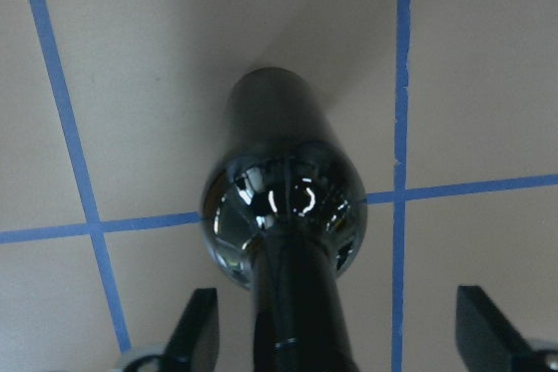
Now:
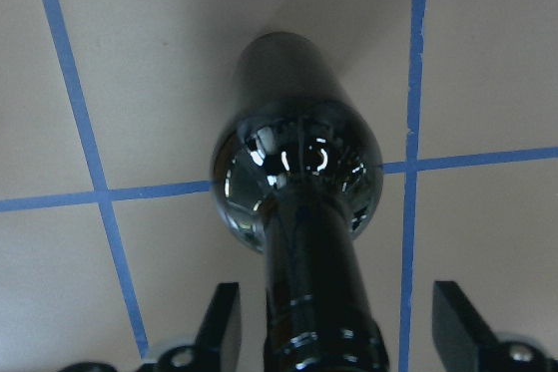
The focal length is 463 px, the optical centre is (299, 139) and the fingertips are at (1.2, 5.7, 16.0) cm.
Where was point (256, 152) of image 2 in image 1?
[244, 191]
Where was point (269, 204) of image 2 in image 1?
[256, 244]
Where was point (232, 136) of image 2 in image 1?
[221, 175]
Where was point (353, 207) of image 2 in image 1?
[338, 245]
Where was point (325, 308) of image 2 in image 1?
[304, 352]
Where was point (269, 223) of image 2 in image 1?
[255, 263]
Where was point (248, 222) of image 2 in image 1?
[235, 260]
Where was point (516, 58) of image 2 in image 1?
[498, 91]
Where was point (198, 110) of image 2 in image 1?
[190, 142]
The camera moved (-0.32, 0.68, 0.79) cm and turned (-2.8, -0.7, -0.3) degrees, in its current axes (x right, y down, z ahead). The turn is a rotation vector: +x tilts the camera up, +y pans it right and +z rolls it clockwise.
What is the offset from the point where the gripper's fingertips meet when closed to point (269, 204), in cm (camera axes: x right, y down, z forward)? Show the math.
Match in image 1: (256, 244)
Lens distortion: small
With the camera's turn undone = (256, 244) rotated by (2.8, 0.7, 0.3) degrees = (262, 220)
Parallax in y = 220 - 204 = 16 px
Pixels from centre = 220 - 139 = 81 px
Depth = (focal length * move down - pixels from centre * move ahead) / parallax = (463 * 0.68 - 81 * 0.79) / 16 = (314.84 - 63.99) / 16 = 250.85 / 16 = 15.7 cm
Right of the camera = (x - centre x) * depth / focal length = (269 - 299) * 15.7 / 463 = -1.0 cm
Down from the camera = (y - centre y) * depth / focal length = (204 - 139) * 15.7 / 463 = 2.2 cm
From the fingertips = (right, down, depth) - fingertips = (-1.0, 2.2, 15.7) - (1.2, 5.7, 16.0) = (-2.2, -3.5, -0.3) cm
Between the fingers? no
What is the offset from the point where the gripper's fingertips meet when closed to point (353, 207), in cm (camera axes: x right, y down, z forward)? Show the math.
Match in image 1: (338, 245)
Lens distortion: small
With the camera's turn undone = (338, 245) rotated by (2.8, 0.7, 0.3) degrees = (343, 222)
Parallax in y = 222 - 207 = 15 px
Pixels from centre = 222 - 139 = 83 px
Depth = (focal length * move down - pixels from centre * move ahead) / parallax = (463 * 0.68 - 83 * 0.79) / 15 = (314.84 - 65.57) / 15 = 249.27 / 15 = 16.6 cm
Right of the camera = (x - centre x) * depth / focal length = (353 - 299) * 16.6 / 463 = 1.9 cm
Down from the camera = (y - centre y) * depth / focal length = (207 - 139) * 16.6 / 463 = 2.4 cm
From the fingertips = (right, down, depth) - fingertips = (1.9, 2.4, 16.6) - (1.2, 5.7, 16.0) = (0.7, -3.3, 0.6) cm
Between the fingers? no
